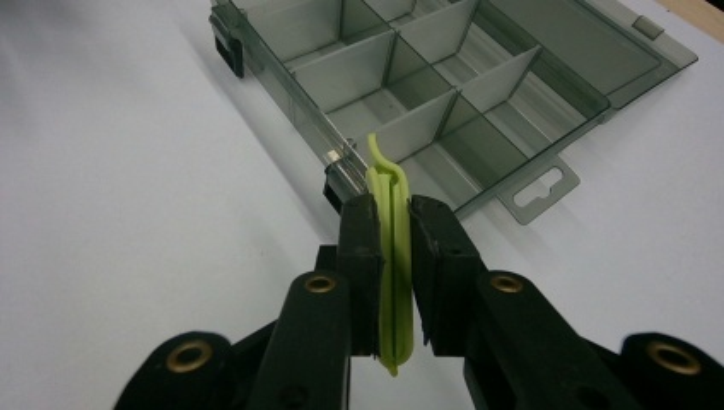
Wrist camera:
Report the depth value at the box @ (410,77).
From the viewpoint of this photo, the box @ (410,77) is 7.9 in away.
Depth estimate for the point at (193,322), please.
The camera sees the point at (193,322) at a depth of 6.1 in.
Tell me if the point at (472,299) is farther away than the point at (135,60).
No
Depth estimate for the point at (84,381), please.
Along the camera's viewing axis, the point at (84,381) is 5.5 in out.
Which one is deeper in the image, the point at (316,139) or the point at (550,38)?
In this photo, of the point at (550,38) and the point at (316,139), the more distant one is the point at (550,38).
camera to the point at (227,28) distance pls
Seen from the camera, the point at (227,28) lies at a depth of 7.6 in.
